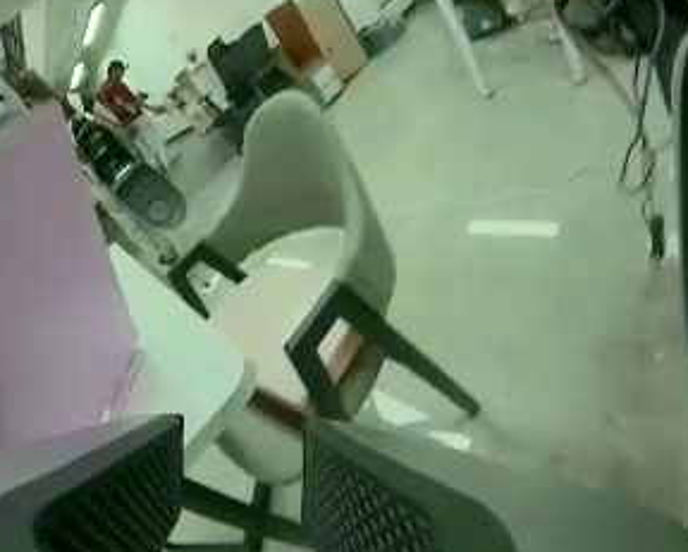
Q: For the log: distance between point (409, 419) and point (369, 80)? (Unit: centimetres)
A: about 296.4 cm
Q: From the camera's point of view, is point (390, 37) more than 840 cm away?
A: no
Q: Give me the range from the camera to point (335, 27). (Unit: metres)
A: about 3.142 m
